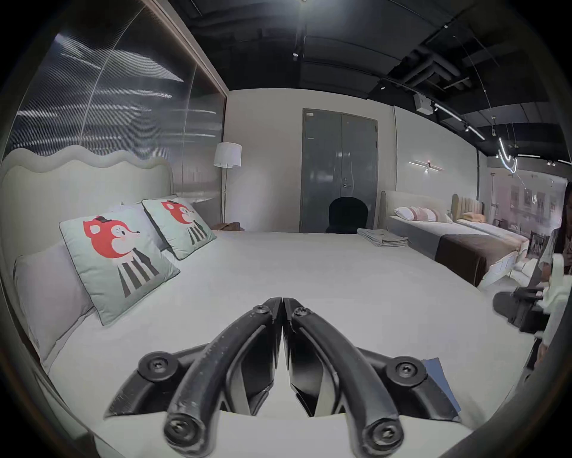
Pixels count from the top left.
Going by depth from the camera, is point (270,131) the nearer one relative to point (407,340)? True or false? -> False
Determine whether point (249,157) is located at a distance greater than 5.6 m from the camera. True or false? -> False
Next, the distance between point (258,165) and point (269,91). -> About 1.45 m
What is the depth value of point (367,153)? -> About 2.68 m
